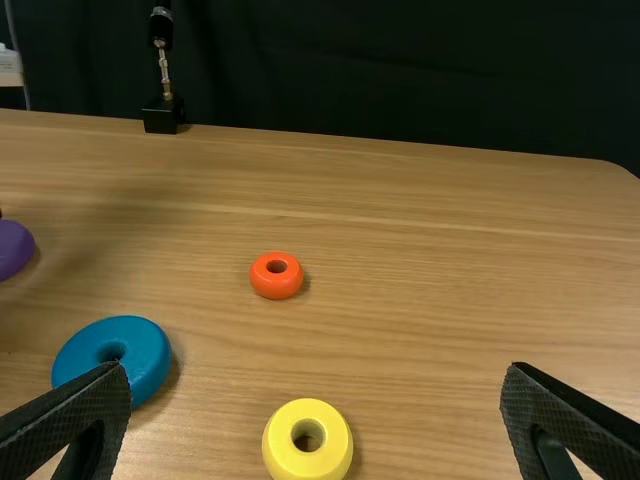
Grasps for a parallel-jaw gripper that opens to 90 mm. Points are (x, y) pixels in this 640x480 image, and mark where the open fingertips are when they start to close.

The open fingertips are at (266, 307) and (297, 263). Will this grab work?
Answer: Yes

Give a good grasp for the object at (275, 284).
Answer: [[237, 281], [314, 283]]

